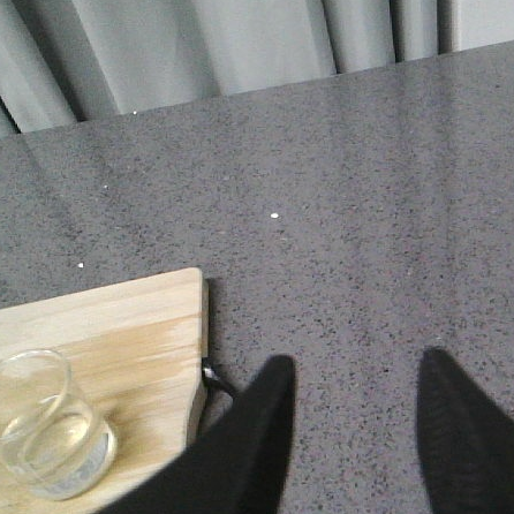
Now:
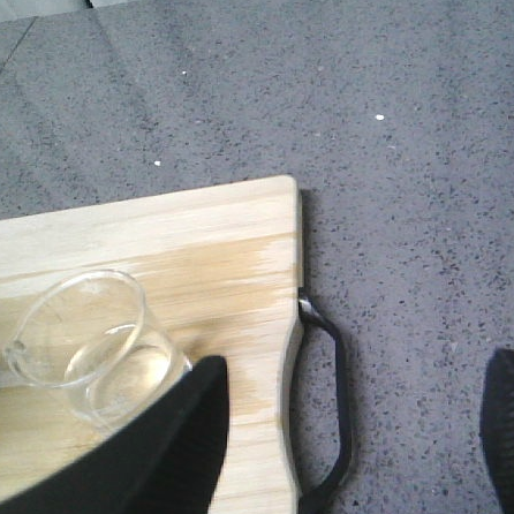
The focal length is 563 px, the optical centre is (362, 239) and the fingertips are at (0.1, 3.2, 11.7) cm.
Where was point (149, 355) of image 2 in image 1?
[73, 421]
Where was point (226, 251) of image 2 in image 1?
[140, 334]
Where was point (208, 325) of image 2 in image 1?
[123, 395]
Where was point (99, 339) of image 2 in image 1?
[32, 408]
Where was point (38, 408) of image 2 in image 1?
out of view
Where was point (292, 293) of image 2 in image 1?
[196, 362]
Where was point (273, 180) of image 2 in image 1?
[182, 272]
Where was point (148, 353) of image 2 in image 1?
[71, 419]
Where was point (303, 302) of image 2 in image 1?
[206, 370]
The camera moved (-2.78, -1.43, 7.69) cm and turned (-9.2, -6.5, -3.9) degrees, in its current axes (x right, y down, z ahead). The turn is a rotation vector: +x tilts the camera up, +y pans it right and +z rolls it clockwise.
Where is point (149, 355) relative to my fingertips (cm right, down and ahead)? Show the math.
Match in image 1: (73, 421)
Lens distortion: small
With the camera's turn undone = (73, 421) rotated by (9.2, 6.5, 3.9) degrees = (150, 303)
Disparity in y = 303 - 355 = -52 px
Pixels from centre = 303 - 239 = 64 px
Depth = (focal length * move down - pixels from centre * move ahead) / disparity = (563 * (-1.43) - 64 * 7.69) / (-52) = (-805.09 - 492.16) / (-52) = -1297.25 / (-52) = 24.9 cm
Right of the camera = (x - centre x) * depth / focal length = (149 - 362) * 24.9 / 563 = -9.4 cm
Down from the camera = (y - centre y) * depth / focal length = (355 - 239) * 24.9 / 563 = 5.1 cm
Offset = (right, down, depth) - fingertips = (-9.4, 5.1, 24.9) - (0.1, 3.2, 11.7) = (-9.5, 1.9, 13.2) cm
Between the fingers? no
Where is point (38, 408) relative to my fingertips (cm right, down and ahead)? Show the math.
Match in image 1: out of view, so can't triangulate
Depth ~ 25.0 cm
Right of the camera ~ -14.2 cm
Down from the camera ~ 7.4 cm
Offset = (right, down, depth) - fingertips = (-14.2, 7.4, 25.0) - (0.1, 3.2, 11.7) = (-14.3, 4.2, 13.3) cm
Between the fingers? no
